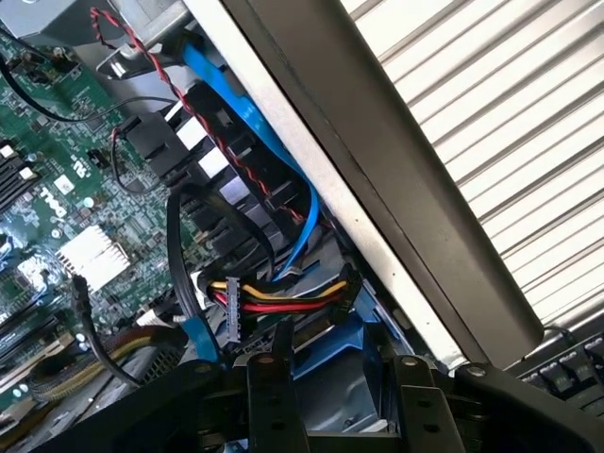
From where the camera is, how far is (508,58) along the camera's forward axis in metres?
0.296

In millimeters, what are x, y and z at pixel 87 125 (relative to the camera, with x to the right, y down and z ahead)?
(-168, -83, 288)

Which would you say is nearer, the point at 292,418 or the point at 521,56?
the point at 292,418

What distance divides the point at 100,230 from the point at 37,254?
0.064 m

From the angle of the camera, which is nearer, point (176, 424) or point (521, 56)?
point (176, 424)

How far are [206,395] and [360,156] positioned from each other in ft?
0.321

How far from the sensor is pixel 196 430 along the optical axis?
94 mm

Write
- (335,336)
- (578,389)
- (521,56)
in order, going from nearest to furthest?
(335,336) < (521,56) < (578,389)

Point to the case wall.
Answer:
(397, 217)

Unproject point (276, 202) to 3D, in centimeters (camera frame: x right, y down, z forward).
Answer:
(-1.4, -1.6, 20.8)

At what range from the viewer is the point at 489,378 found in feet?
0.321

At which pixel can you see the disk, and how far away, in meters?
[346,392], 0.213 meters

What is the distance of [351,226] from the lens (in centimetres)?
15.0

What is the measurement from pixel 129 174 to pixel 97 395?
0.169 m

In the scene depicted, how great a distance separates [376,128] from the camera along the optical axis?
14.1 cm

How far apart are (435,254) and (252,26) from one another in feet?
0.369

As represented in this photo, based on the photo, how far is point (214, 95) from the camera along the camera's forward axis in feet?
0.671

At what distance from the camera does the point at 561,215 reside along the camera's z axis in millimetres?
325

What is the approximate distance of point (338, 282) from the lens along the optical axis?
15.8cm
